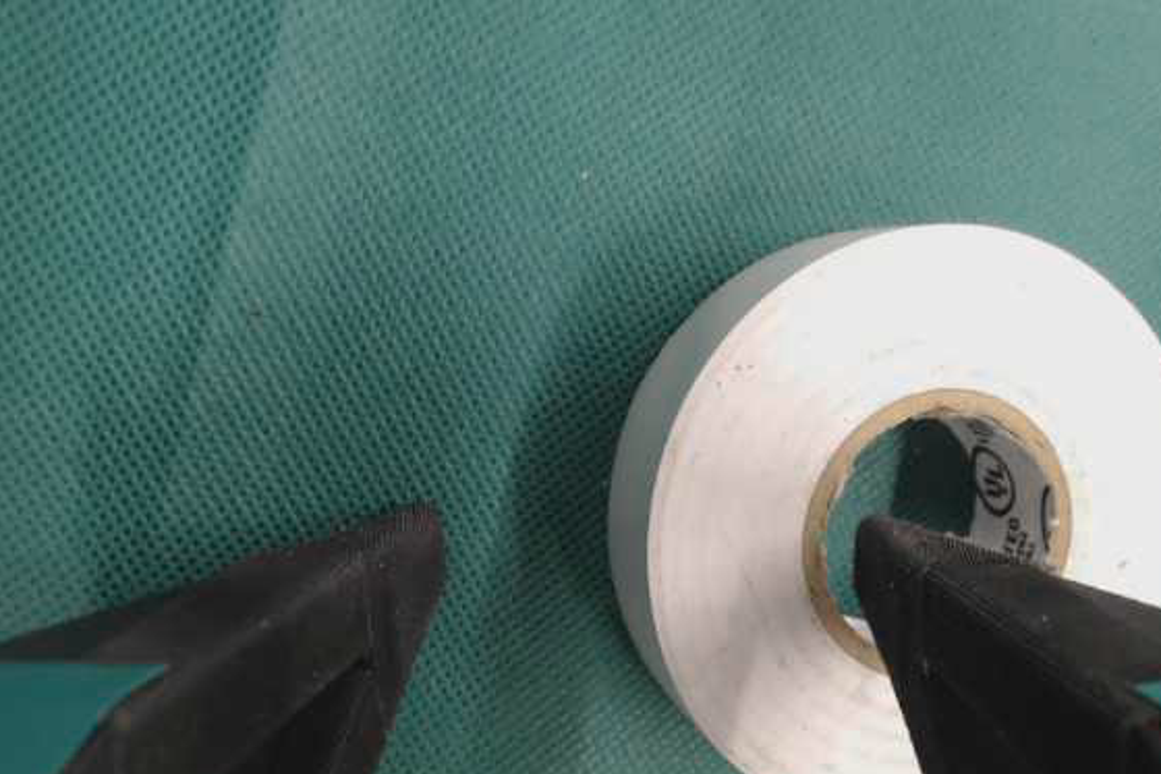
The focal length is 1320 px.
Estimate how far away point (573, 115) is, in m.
0.157
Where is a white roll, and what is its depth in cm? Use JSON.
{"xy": [753, 478], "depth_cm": 15.1}
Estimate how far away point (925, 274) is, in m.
0.153
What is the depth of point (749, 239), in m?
0.166
